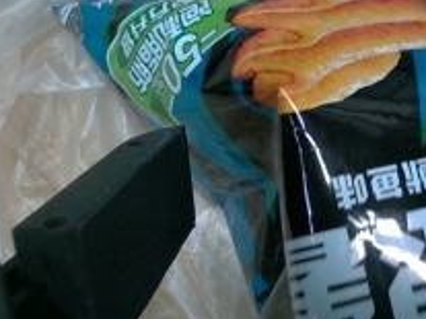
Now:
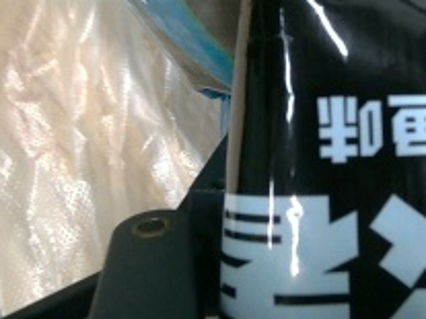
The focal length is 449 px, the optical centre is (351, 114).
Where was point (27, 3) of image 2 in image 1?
[35, 105]
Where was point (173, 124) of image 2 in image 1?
hidden
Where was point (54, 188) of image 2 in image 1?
hidden
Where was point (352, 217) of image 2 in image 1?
moved
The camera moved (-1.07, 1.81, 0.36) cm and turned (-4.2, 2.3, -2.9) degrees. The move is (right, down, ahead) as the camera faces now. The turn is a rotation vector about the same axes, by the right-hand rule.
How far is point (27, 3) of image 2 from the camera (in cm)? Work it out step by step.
In image 1: (35, 105)
Lens distortion: small
Without the rotation = (35, 105) rotated by (4.2, -2.3, 2.9) degrees = (7, 54)
Disparity in y = 54 - 3 = 51 px
Pixels from centre = 54 - 114 = -60 px
Depth = (focal length × move down - pixels from centre × move ahead) / disparity = (449 × 1.81 - (-60) × 0.36) / 51 = (812.69 - (-21.6)) / 51 = 834.29 / 51 = 16.4 cm
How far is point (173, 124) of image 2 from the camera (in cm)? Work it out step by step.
In image 1: hidden, so can't triangulate
Depth ≈ 17.1 cm
